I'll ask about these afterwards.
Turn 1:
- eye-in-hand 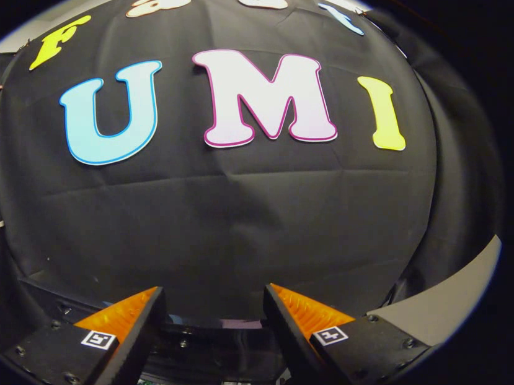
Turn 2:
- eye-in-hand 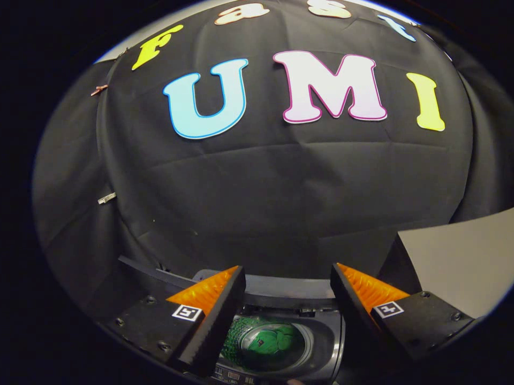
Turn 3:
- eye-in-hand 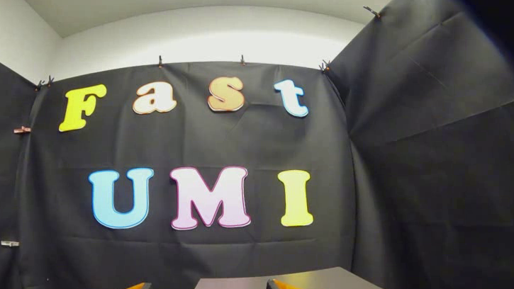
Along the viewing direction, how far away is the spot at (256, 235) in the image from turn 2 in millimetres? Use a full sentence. The spot at (256, 235) in the image from turn 2 is at a depth of 654 mm.
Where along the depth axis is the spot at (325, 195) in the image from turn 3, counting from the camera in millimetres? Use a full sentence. By my estimate, the spot at (325, 195) in the image from turn 3 is 1078 mm from the camera.
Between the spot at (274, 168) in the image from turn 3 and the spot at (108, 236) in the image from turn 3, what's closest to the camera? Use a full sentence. Between the spot at (274, 168) in the image from turn 3 and the spot at (108, 236) in the image from turn 3, the lens is nearest to the spot at (108, 236) in the image from turn 3.
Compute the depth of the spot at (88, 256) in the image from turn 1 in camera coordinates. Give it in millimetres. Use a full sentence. The image puts the spot at (88, 256) in the image from turn 1 at a depth of 420 mm.
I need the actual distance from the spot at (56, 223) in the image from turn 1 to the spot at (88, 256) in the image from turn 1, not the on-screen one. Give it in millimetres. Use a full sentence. A string stretched from the spot at (56, 223) in the image from turn 1 to the spot at (88, 256) in the image from turn 1 would measure 158 mm.
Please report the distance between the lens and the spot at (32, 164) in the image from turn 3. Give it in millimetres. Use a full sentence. The distance between the lens and the spot at (32, 164) in the image from turn 3 is 799 mm.
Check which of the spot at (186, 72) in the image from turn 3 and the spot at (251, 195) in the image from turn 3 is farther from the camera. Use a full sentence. Measured from the camera, the farther of the spot at (186, 72) in the image from turn 3 and the spot at (251, 195) in the image from turn 3 is the spot at (186, 72) in the image from turn 3.
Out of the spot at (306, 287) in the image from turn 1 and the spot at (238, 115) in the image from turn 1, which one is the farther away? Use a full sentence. As for the spot at (306, 287) in the image from turn 1 and the spot at (238, 115) in the image from turn 1, the farther away is the spot at (306, 287) in the image from turn 1.
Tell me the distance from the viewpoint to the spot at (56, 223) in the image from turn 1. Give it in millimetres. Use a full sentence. The camera sees the spot at (56, 223) in the image from turn 1 at a depth of 378 mm.
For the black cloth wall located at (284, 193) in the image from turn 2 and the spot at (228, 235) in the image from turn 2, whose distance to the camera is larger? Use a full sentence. Between the black cloth wall located at (284, 193) in the image from turn 2 and the spot at (228, 235) in the image from turn 2, the one lying at greater depth is the spot at (228, 235) in the image from turn 2.
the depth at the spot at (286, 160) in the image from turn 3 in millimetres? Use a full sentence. By my estimate, the spot at (286, 160) in the image from turn 3 is 1141 mm from the camera.
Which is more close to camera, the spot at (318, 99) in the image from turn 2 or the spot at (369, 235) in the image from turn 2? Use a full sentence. Out of the spot at (318, 99) in the image from turn 2 and the spot at (369, 235) in the image from turn 2, closest to the camera is the spot at (318, 99) in the image from turn 2.
